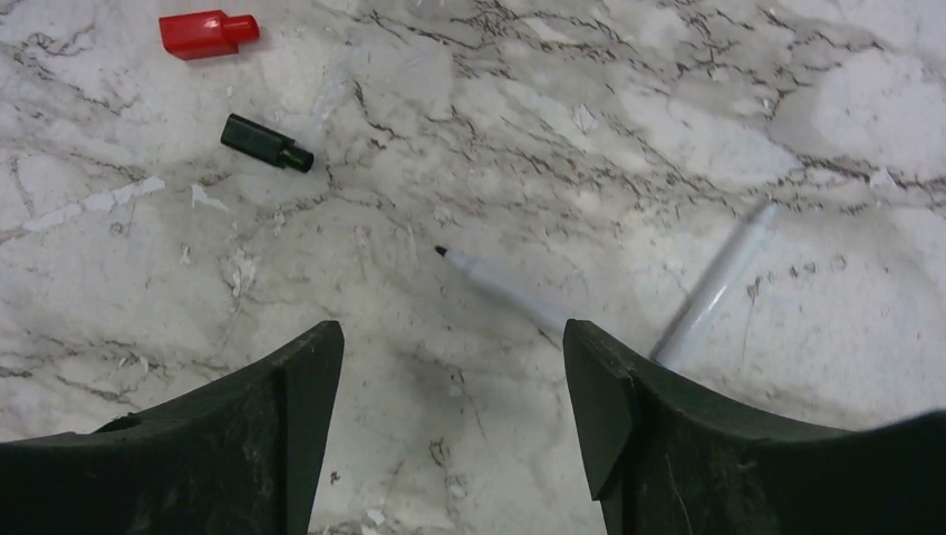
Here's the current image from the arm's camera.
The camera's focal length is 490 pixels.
In the camera image, which side of the black cap at [248, 136], right or left, is the one nearer the gripper?
(A) left
(B) right
Answer: B
To blur out the black cap at [248, 136] for privacy, which half of the image can stay sharp, right or left?
(A) left
(B) right
Answer: B
